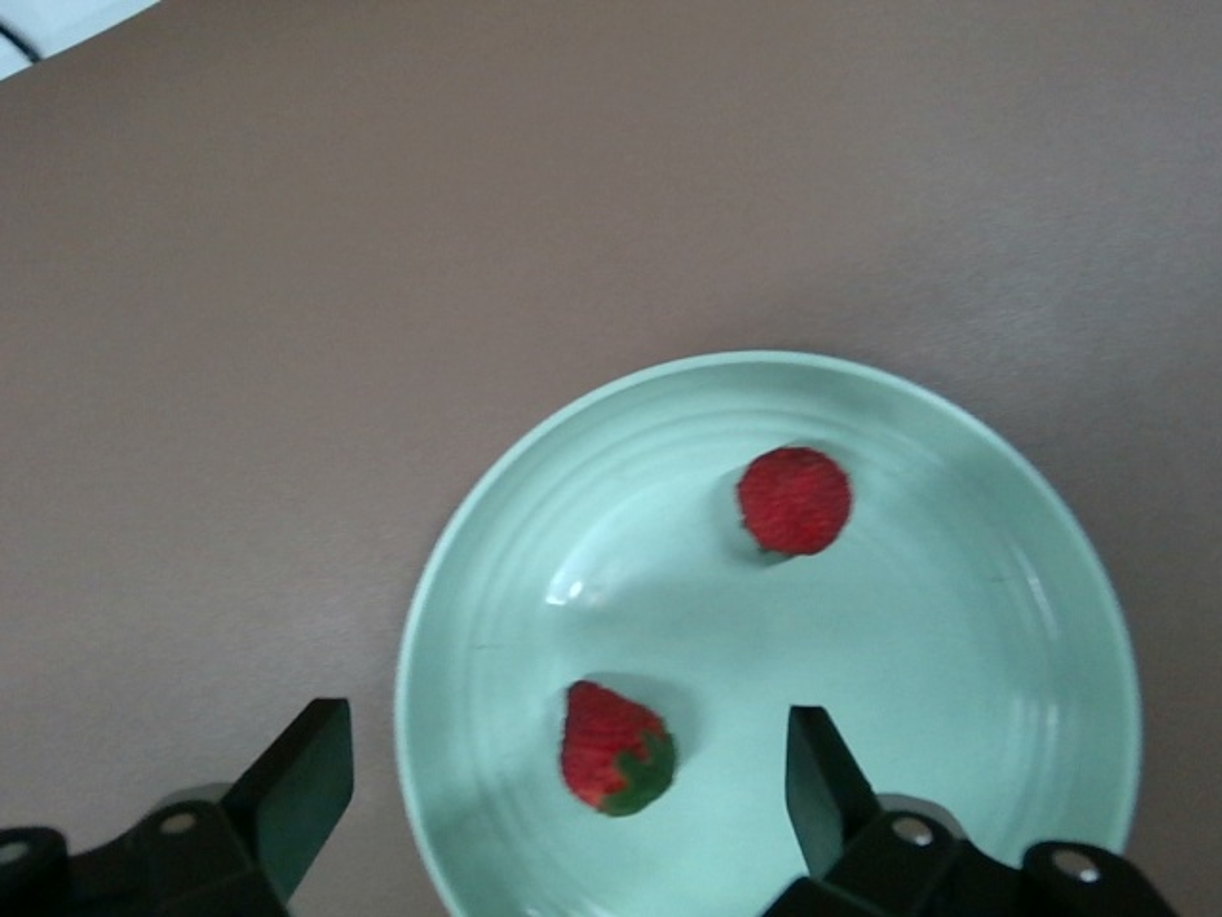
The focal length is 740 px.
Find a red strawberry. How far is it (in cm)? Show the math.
Pixel: (617, 749)
Edge pixels: (564, 731), (669, 781)
Apparent span = √((669 - 564)² + (781 - 731)²) = 116 px
Real span ≈ 3.2 cm
Depth = focal length · real span / apparent span = 740 · 3.2 / 116 = 20.4 cm
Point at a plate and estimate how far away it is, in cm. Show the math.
Pixel: (957, 635)
Edge pixels: (397, 695), (1100, 568)
Apparent span = √((1100 - 397)² + (695 - 568)²) = 714 px
Real span ≈ 19.3 cm
Depth = focal length · real span / apparent span = 740 · 19.3 / 714 = 20.0 cm
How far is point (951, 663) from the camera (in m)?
0.22
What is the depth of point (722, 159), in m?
0.23
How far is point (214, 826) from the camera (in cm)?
10.4
